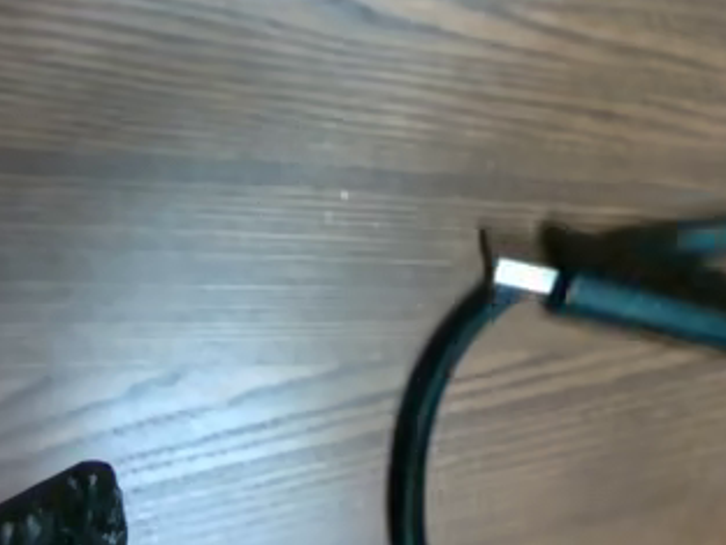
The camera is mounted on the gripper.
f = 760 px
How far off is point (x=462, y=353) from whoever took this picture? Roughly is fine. approximately 36 cm
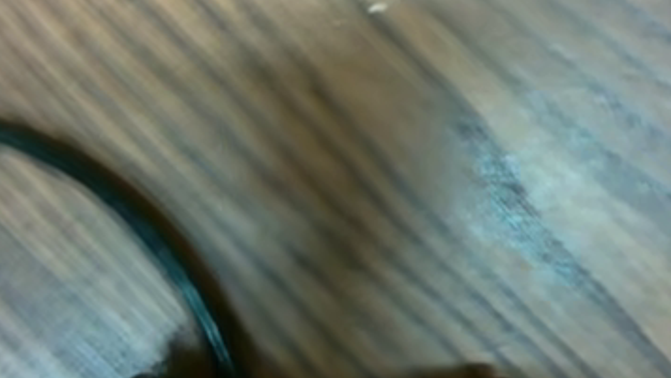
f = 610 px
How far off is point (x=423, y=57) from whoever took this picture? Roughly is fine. approximately 10 cm
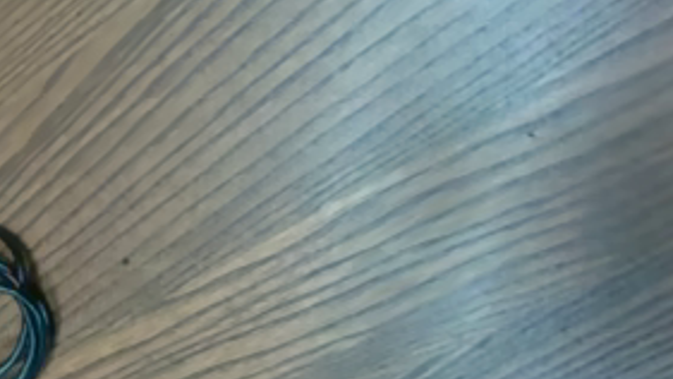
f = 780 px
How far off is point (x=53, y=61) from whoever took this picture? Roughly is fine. approximately 35 cm
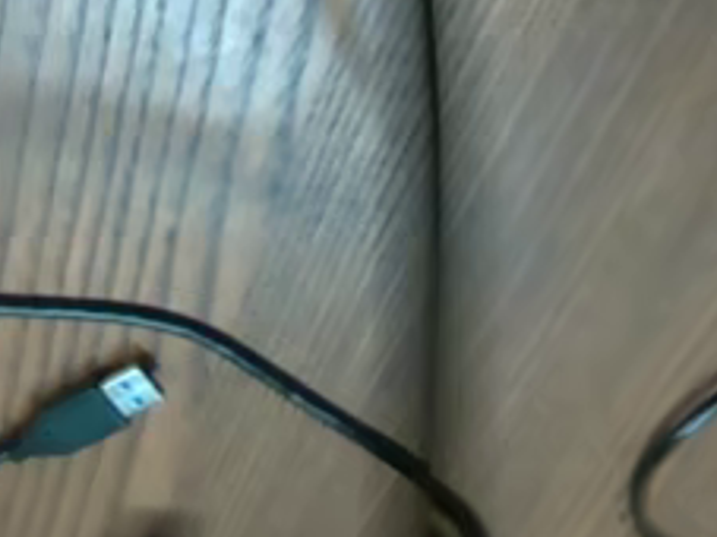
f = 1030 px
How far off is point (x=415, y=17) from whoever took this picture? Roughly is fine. approximately 23 cm
